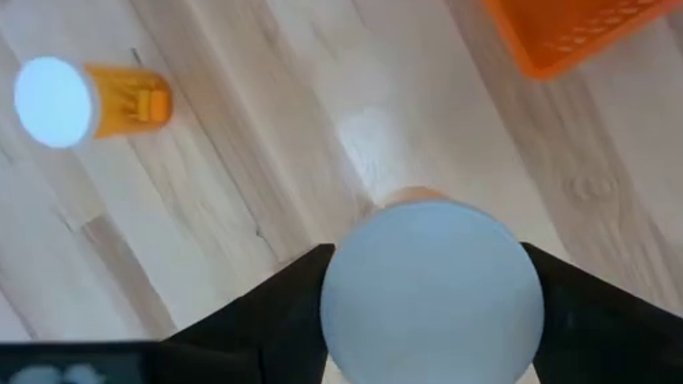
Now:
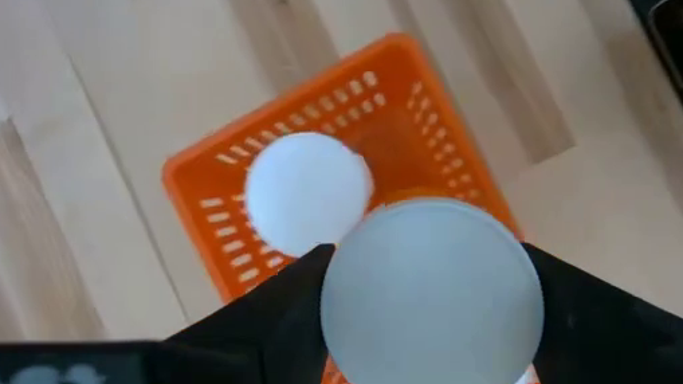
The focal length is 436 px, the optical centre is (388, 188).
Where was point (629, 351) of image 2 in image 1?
on the gripper
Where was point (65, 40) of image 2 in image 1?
out of view
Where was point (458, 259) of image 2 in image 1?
moved
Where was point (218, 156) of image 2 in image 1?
out of view
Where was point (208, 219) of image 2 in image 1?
out of view
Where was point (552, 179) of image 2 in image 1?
out of view
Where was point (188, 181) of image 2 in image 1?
out of view
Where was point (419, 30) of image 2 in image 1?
out of view
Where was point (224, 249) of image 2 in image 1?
out of view
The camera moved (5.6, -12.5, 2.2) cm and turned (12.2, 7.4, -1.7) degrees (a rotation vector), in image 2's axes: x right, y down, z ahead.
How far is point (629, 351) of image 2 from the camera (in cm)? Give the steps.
Match in image 1: it moves with the camera, so can't triangulate
Depth by eye: about 6.1 cm
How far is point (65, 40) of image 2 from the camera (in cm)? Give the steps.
Match in image 1: out of view, so can't triangulate
Depth by eye: about 23.3 cm
